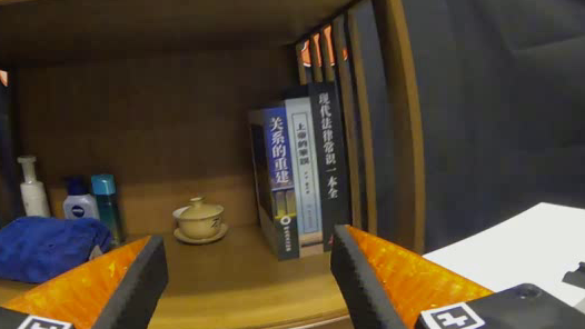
Which is at a greater distance from the camera, the point at column 234, row 295 or the white pump bottle at column 31, row 188?
the white pump bottle
Of the folded blue cloth at column 39, row 247 and the wooden cabinet at column 145, row 143, is the latter farther from the camera? (yes/no)
yes
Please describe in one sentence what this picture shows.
The picture shows a wooden shelf holding several bottles, a blue cloth, a small lidded cup on a saucer and three upright books, with the orange and black fingers of a gripper in the foreground.
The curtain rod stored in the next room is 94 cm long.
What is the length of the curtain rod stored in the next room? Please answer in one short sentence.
The curtain rod is 94 cm long.
How far apart, point to point, are the point at column 234, row 295 and the wooden cabinet at column 145, row 143? No need to be exact.
0.39 meters
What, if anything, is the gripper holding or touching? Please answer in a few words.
Nothing; the gripper is empty.
Find the distance between the folded blue cloth at column 39, row 247 and the point at column 79, row 201. No need to be exact.
0.17 meters
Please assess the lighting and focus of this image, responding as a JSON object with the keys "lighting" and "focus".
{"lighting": "dim inside the shelf, brighter on the white surface at the right", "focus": "slightly soft"}
